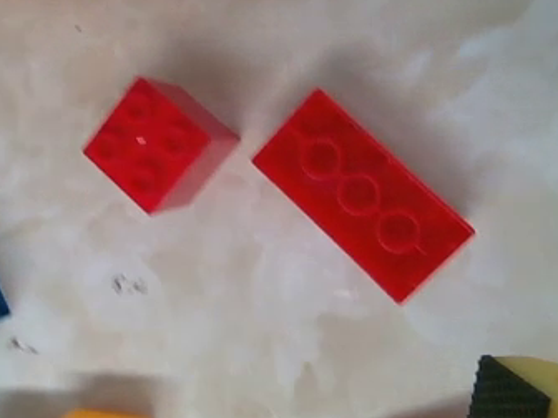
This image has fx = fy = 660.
**Question:** Based on this photo, does the red lego near (336, 173) appear left of the end effector? (yes/no)
**Answer:** no

**Question:** If the camera-carrying gripper advances 8.6in, do the fingertips travel past the point even with the red lego near (336, 173)? (yes/no)
**Answer:** yes

